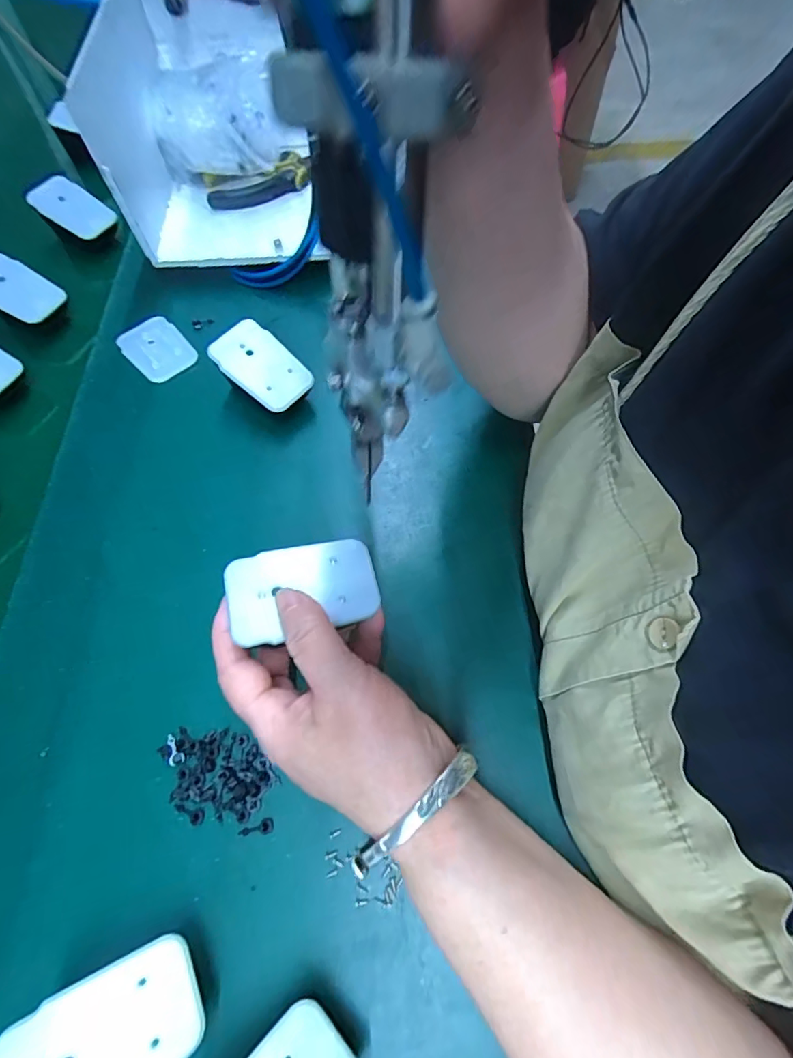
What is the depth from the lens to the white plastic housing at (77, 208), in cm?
46.8
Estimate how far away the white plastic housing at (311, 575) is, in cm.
23.4
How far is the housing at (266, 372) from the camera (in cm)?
34.9
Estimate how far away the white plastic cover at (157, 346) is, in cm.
40.4
